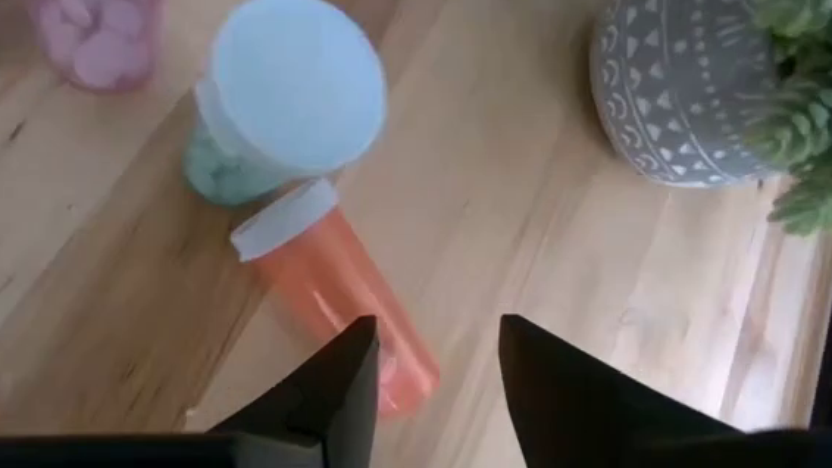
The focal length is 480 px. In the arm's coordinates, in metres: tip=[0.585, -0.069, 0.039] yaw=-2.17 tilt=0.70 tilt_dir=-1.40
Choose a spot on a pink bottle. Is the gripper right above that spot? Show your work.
Pink bottle: pixel (337, 299)
Going straight down, the gripper lands at: (373, 326)
Gap right in the picture: about -0.015 m
Gap up in the picture: about 0.007 m
Picture right, in the arm's axes = (cos(yaw), sin(yaw)) = (cos(-2.17), sin(-2.17)) = (-0.564, -0.826)
Picture up, in the arm's axes = (-sin(yaw), cos(yaw)) = (0.826, -0.564)
Move = gap right * picture right + gap up * picture up = -0.015 * (-0.564, -0.826) + 0.007 * (0.826, -0.564) = (0.014, 0.008) m
Target = tip + move = (0.585, -0.069) + (0.014, 0.008) = (0.599, -0.061) m
Distance to move = sqrt(0.014^2 + 0.008^2) = 0.016 m
Lined up (within 0.02 m)? 0.016 < 0.02, so yes
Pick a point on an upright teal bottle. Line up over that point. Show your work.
Upright teal bottle: pixel (293, 87)
Going straight down, the gripper lands at: (373, 326)
Gap right in the picture: about -0.046 m
Gap up in the picture: about 0.037 m
Picture right, in the arm's axes = (cos(yaw), sin(yaw)) = (cos(-2.17), sin(-2.17)) = (-0.564, -0.826)
Picture up, in the arm's axes = (-sin(yaw), cos(yaw)) = (0.826, -0.564)
Move = gap right * picture right + gap up * picture up = -0.046 * (-0.564, -0.826) + 0.037 * (0.826, -0.564) = (0.057, 0.017) m
Target = tip + move = (0.585, -0.069) + (0.057, 0.017) = (0.642, -0.052) m
Distance to move = sqrt(0.057^2 + 0.017^2) = 0.059 m
Already lined up (within 0.02 m)? 0.059 >= 0.02, so no
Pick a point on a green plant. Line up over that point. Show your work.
Green plant: pixel (820, 112)
Going straight down, the gripper lands at: (373, 326)
Gap right in the picture: about 0.076 m
Gap up in the picture: about 0.052 m
Picture right, in the arm's axes = (cos(yaw), sin(yaw)) = (cos(-2.17), sin(-2.17)) = (-0.564, -0.826)
Picture up, in the arm's axes = (-sin(yaw), cos(yaw)) = (0.826, -0.564)
Move = gap right * picture right + gap up * picture up = 0.076 * (-0.564, -0.826) + 0.052 * (0.826, -0.564) = (0.000, -0.092) m
Target = tip + move = (0.585, -0.069) + (0.000, -0.092) = (0.585, -0.161) m
Distance to move = sqrt(0.000^2 + (-0.092)^2) = 0.092 m
Already lined up (within 0.02 m)? 0.092 >= 0.02, so no
